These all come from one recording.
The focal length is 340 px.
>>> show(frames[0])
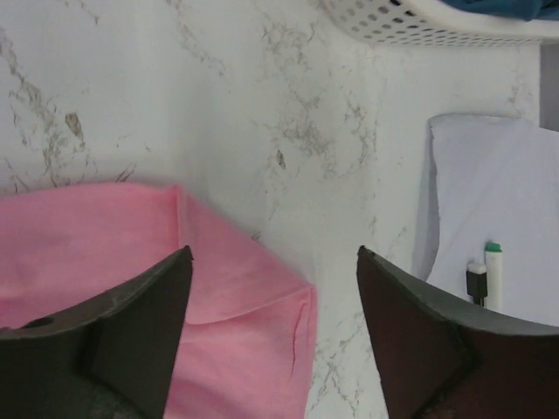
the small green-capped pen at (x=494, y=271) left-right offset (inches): right by 8
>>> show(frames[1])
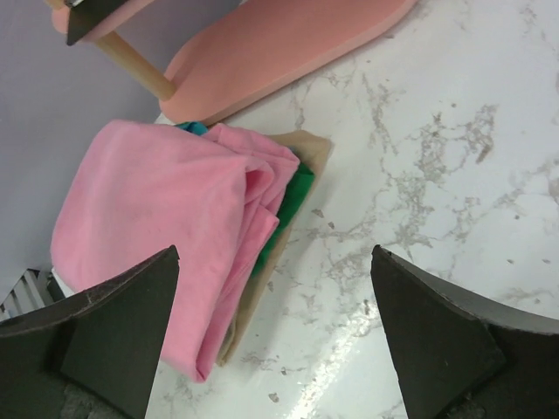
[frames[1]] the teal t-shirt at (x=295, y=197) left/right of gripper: right
